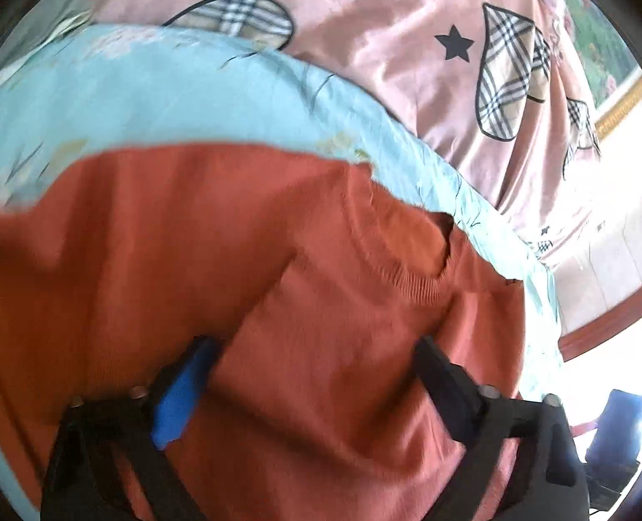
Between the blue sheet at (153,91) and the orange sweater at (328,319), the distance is 0.188 m.
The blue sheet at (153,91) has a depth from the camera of 0.118 m.
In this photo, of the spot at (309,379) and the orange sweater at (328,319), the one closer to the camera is the spot at (309,379).
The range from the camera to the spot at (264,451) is 0.086 m.
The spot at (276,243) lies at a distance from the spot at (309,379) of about 0.069 m.
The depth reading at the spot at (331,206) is 0.159 m.
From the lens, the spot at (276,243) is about 0.130 m away.
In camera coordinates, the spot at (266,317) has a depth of 0.113 m.
